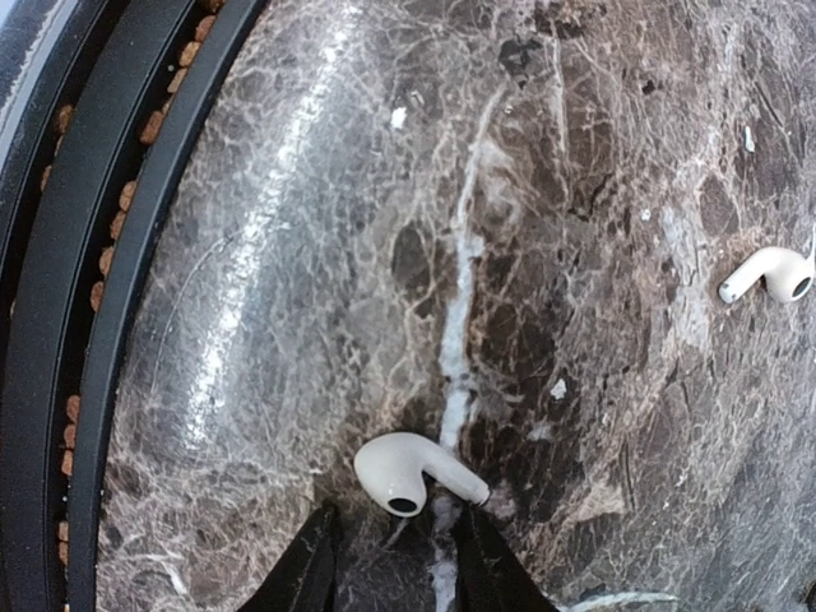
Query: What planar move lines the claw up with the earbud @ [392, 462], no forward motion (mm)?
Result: Left by 1 mm, up by 23 mm
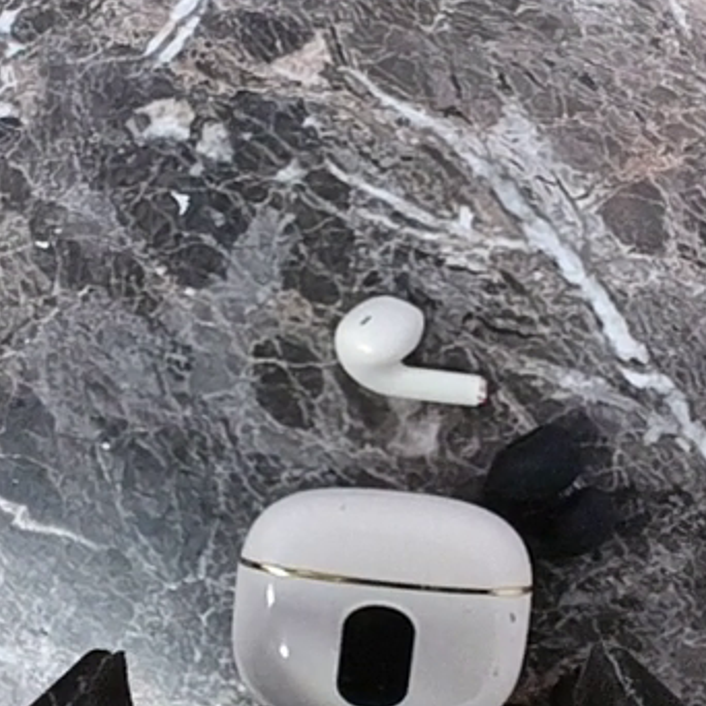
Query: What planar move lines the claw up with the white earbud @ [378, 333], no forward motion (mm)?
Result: Right by 4 mm, up by 30 mm
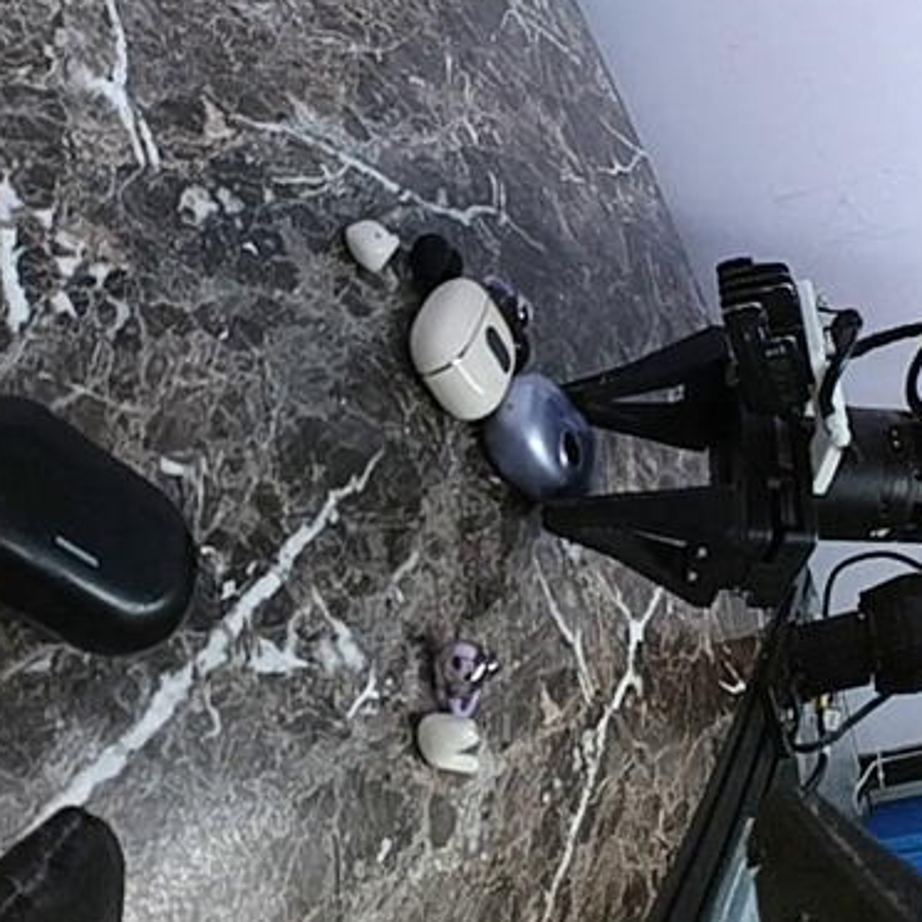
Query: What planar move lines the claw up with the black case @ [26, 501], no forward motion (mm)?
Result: Left by 75 mm, up by 13 mm
